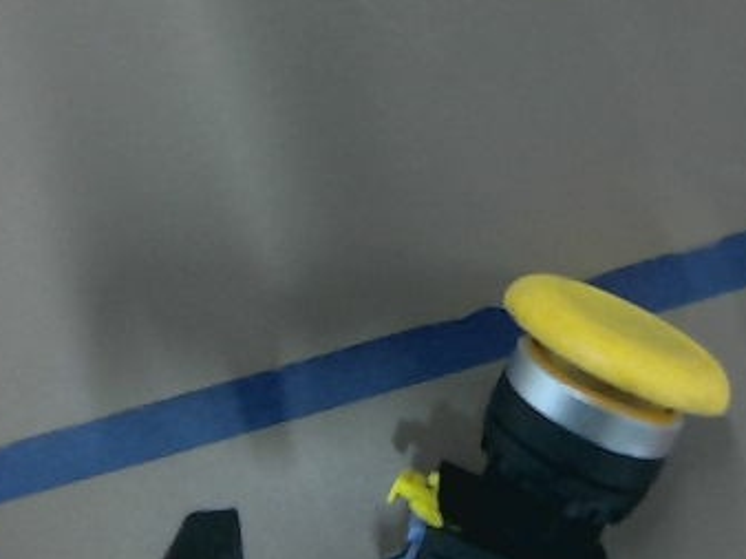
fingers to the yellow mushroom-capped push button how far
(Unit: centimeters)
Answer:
about 3.3 centimeters
